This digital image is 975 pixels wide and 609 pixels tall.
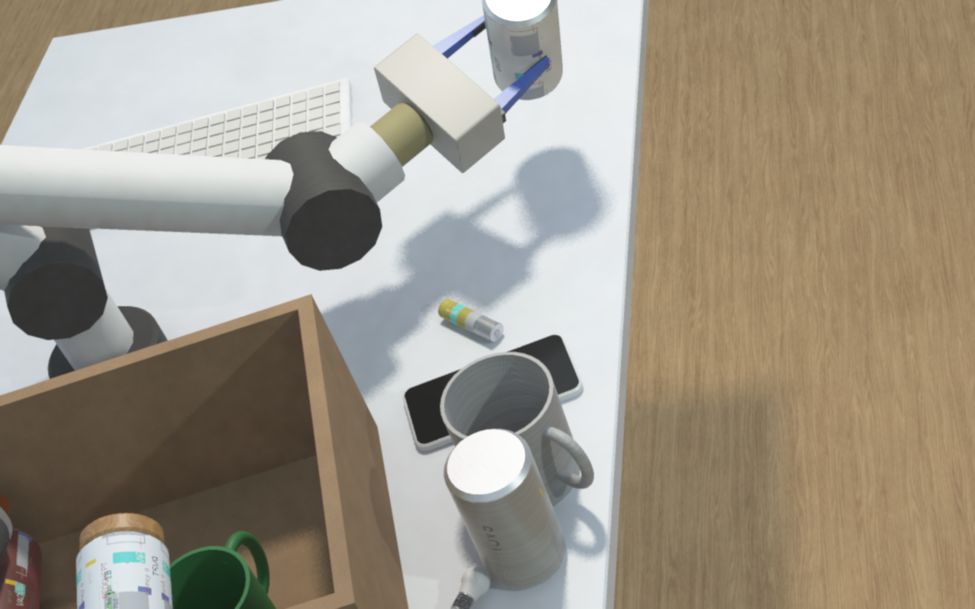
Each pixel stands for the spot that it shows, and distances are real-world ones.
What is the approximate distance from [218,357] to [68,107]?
27.77 inches

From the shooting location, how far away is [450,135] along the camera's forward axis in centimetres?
130.6

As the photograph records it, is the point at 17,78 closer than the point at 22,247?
No

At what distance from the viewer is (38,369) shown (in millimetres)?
1485

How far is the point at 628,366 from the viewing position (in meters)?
2.54

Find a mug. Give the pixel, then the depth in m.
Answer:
(513,406), 1.245 m

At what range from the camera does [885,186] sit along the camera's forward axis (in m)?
2.67

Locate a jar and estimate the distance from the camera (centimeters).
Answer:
(123, 564), 105.3 centimeters

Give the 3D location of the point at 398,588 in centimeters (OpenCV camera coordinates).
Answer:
(-6.8, 21.7, 116.2)

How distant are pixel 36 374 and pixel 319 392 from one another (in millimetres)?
479

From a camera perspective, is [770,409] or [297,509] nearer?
[297,509]

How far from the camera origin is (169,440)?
4.144ft

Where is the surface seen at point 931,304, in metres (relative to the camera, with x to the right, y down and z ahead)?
(0.719, 0.001, 2.459)

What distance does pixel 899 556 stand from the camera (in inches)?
85.05

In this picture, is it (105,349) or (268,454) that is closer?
(268,454)

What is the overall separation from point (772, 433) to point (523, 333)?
1114mm

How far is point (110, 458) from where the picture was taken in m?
1.26

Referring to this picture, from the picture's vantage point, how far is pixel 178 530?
1.29 meters

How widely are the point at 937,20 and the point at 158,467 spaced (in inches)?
83.91
